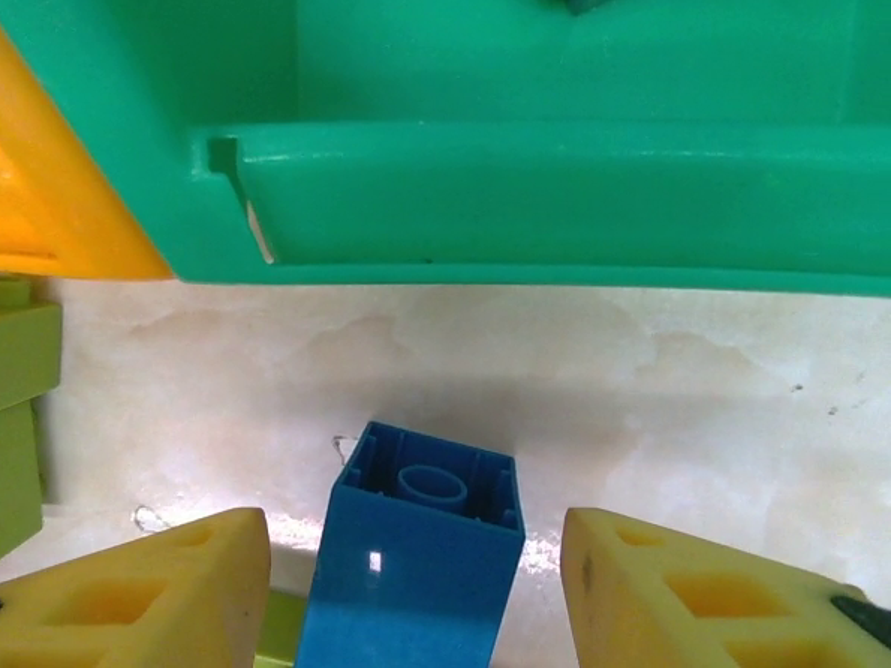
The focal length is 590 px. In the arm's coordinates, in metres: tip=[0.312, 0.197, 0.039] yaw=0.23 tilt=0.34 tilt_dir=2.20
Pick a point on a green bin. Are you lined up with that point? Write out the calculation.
Green bin: pixel (562, 196)
Spot straight below the gripper: (416, 536)
Offset right in the picture ≈ 0.019 m
Offset up in the picture ≈ 0.052 m
Picture right, in the arm's axes = (cos(yaw), sin(yaw)) = (cos(0.23), sin(0.23)) = (0.974, 0.228)
Picture up, in the arm's axes = (-sin(yaw), cos(yaw)) = (-0.228, 0.974)
Move = offset right × picture right + offset up × picture up = 0.019 × (0.974, 0.228) + 0.052 × (-0.228, 0.974) = (0.007, 0.055) m
Target = tip + move = (0.312, 0.197) + (0.007, 0.055) = (0.319, 0.252) m
Distance to move = √(0.007² + 0.055²) = 0.055 m
Lined up (within 0.02 m)? 0.055 ≥ 0.02, so no
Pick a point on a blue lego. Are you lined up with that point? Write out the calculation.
Blue lego: pixel (412, 578)
Spot straight below the gripper: (416, 536)
Offset right in the picture ≈ -0.001 m
Offset up in the picture ≈ -0.007 m
Picture right, in the arm's axes = (cos(yaw), sin(yaw)) = (cos(0.23), sin(0.23)) = (0.974, 0.228)
Picture up, in the arm's axes = (-sin(yaw), cos(yaw)) = (-0.228, 0.974)
Move = offset right × picture right + offset up × picture up = -0.001 × (0.974, 0.228) + (-0.007) × (-0.228, 0.974) = (0.001, -0.007) m
Target = tip + move = (0.312, 0.197) + (0.001, -0.007) = (0.313, 0.190) m
Distance to move = √(0.001² + (-0.007)²) = 0.007 m
Lined up (within 0.02 m)? 0.007 < 0.02, so yes
